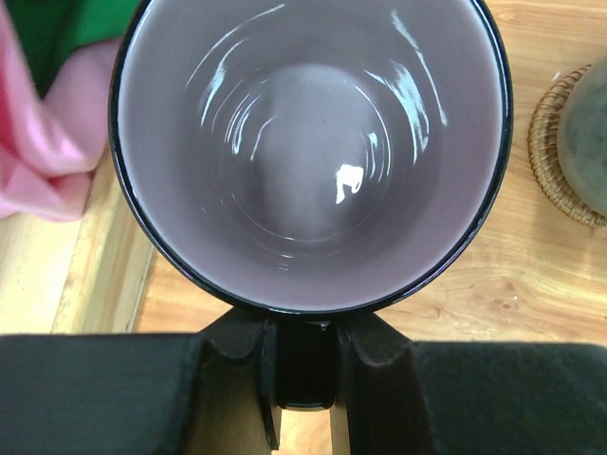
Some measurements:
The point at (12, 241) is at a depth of 240 millimeters.
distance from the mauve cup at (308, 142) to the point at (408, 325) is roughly 135 millimeters
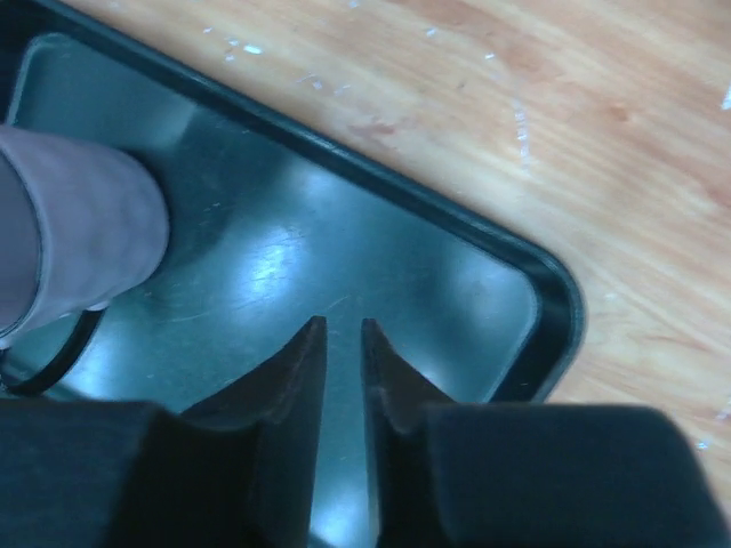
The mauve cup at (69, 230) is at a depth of 176 millimeters.
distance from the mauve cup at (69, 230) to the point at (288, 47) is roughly 131 millimeters
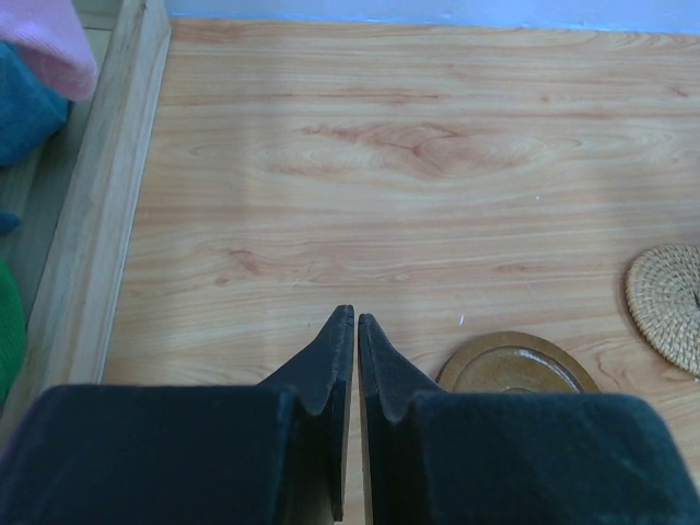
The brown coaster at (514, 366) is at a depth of 263 millimeters.
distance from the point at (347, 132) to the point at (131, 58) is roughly 155 millimeters
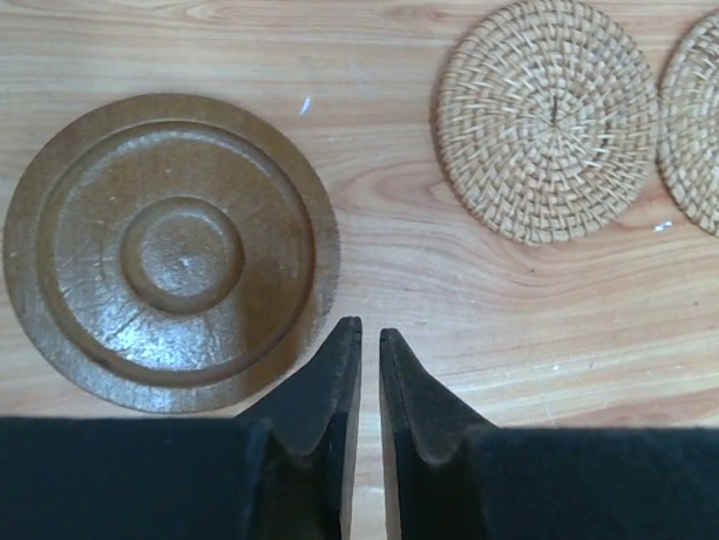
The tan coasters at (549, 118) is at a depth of 218 millimeters.
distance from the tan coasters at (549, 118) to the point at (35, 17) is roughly 191 millimeters
